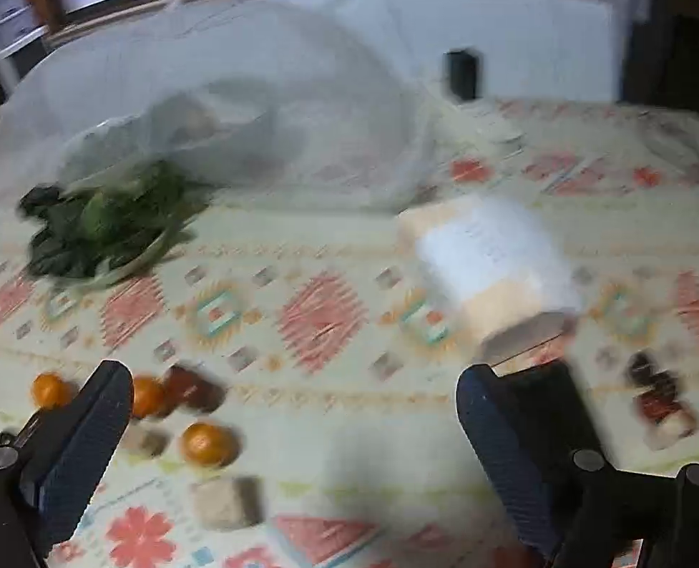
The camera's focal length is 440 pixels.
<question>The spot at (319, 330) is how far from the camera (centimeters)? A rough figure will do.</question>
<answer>36 centimeters.</answer>
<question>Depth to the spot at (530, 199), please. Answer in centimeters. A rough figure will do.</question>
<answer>45 centimeters.</answer>
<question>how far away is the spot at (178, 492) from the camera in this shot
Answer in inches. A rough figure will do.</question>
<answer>11 inches.</answer>
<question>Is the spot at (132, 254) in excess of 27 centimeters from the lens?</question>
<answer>Yes.</answer>
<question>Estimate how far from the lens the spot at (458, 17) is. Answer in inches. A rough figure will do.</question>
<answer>29 inches.</answer>
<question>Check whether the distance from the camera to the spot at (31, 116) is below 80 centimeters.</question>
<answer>Yes.</answer>
